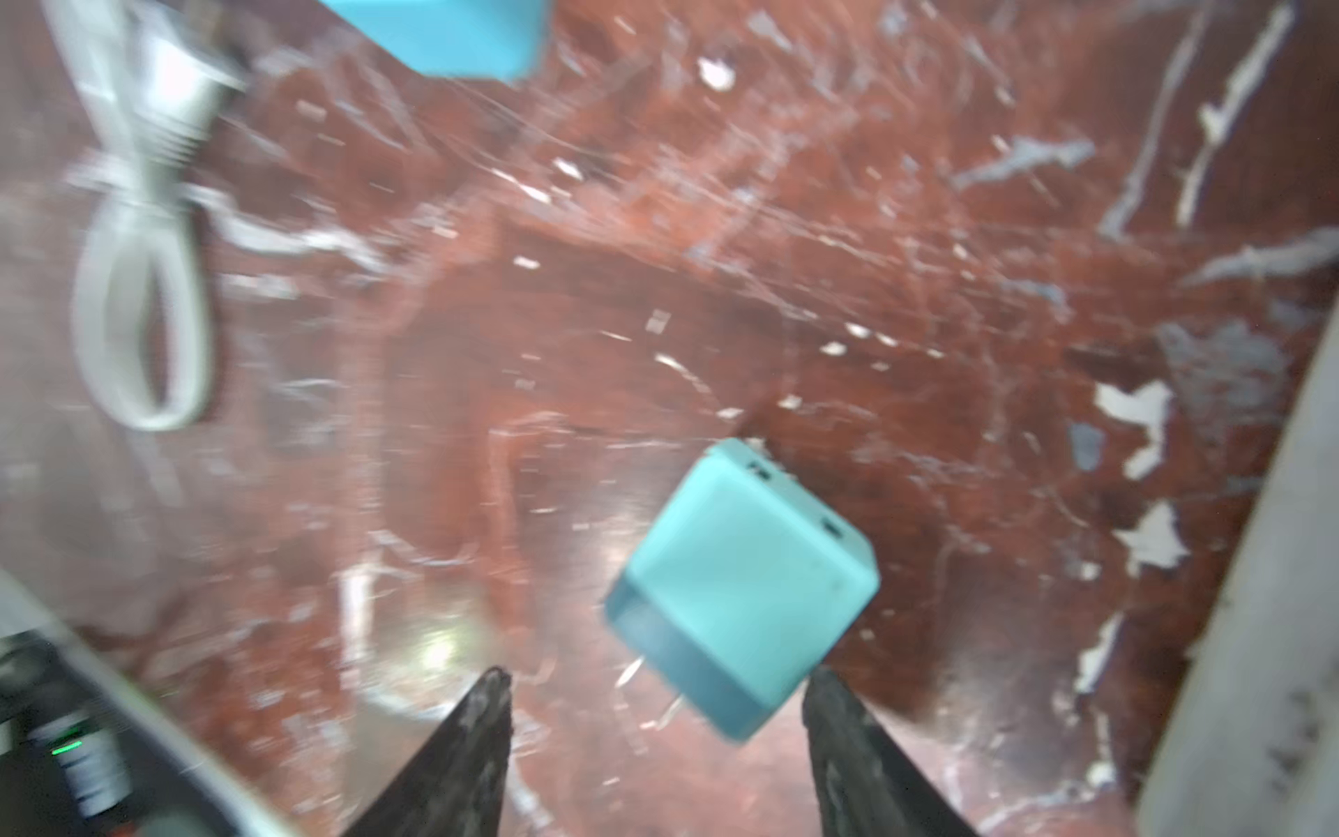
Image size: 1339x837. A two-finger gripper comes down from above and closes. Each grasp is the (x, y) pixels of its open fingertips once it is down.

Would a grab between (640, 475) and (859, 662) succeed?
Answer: Yes

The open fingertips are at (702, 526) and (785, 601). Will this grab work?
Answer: No

